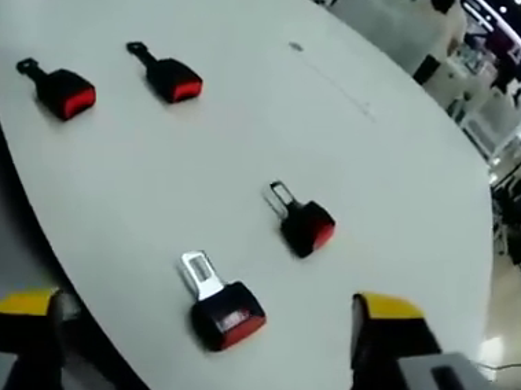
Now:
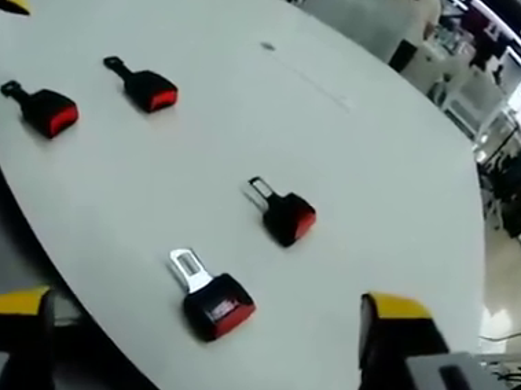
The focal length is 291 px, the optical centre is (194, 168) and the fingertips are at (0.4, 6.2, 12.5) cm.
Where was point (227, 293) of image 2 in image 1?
[239, 302]
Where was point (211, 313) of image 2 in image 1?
[220, 323]
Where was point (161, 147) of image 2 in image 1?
[180, 141]
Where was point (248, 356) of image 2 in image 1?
[254, 369]
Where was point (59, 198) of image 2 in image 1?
[70, 187]
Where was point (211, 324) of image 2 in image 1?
[219, 334]
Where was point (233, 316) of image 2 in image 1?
[242, 327]
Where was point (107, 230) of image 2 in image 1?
[118, 225]
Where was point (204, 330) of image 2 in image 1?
[211, 340]
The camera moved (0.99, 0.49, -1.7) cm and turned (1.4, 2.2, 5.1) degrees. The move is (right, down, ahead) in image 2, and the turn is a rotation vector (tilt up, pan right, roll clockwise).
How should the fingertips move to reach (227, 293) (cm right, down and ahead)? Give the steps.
In image 1: (239, 302)
Lens distortion: too large to triangulate
Estimated depth ≈ 22.6 cm
Right of the camera ≈ 2.8 cm
Down from the camera ≈ 10.4 cm
From the fingertips = (right, down, depth) - fingertips = (2.8, 10.4, 22.6) - (0.4, 6.2, 12.5) = (2.4, 4.2, 10.1) cm
Between the fingers? no
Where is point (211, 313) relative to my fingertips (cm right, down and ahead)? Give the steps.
In image 1: (220, 323)
Lens distortion: too large to triangulate
Estimated depth ≈ 21.3 cm
Right of the camera ≈ 1.4 cm
Down from the camera ≈ 11.7 cm
From the fingertips = (right, down, depth) - fingertips = (1.4, 11.7, 21.3) - (0.4, 6.2, 12.5) = (1.0, 5.5, 8.8) cm
Between the fingers? no
